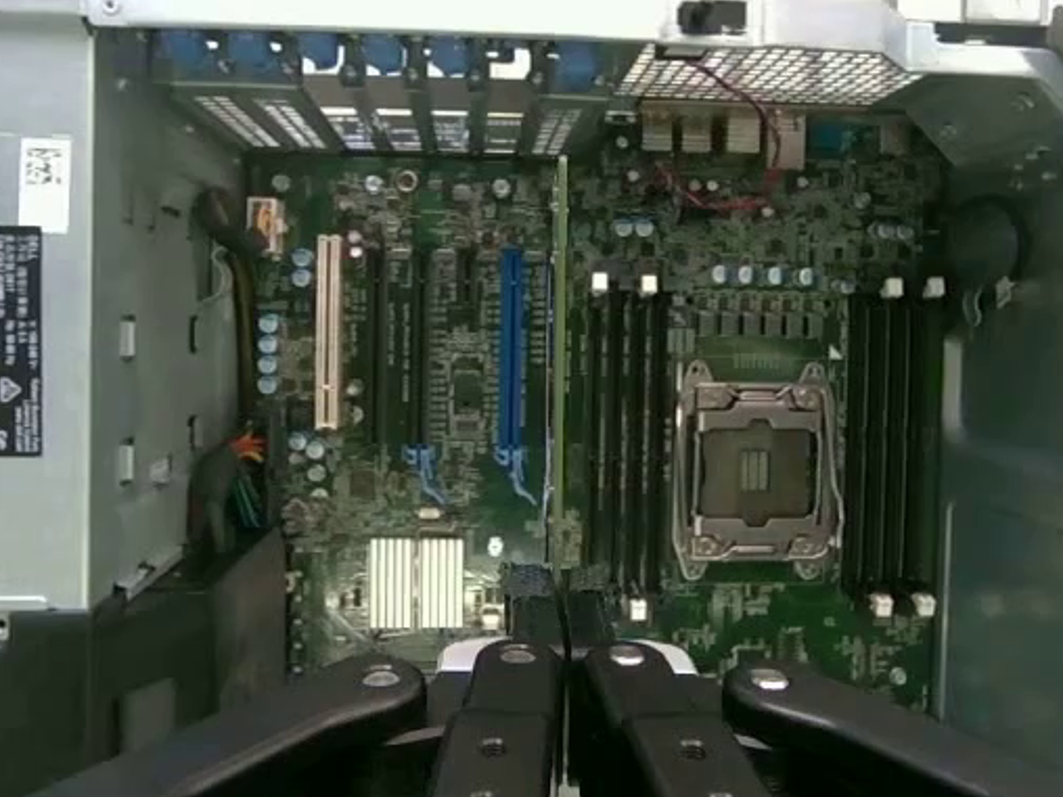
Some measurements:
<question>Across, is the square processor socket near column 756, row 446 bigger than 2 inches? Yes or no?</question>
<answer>yes</answer>
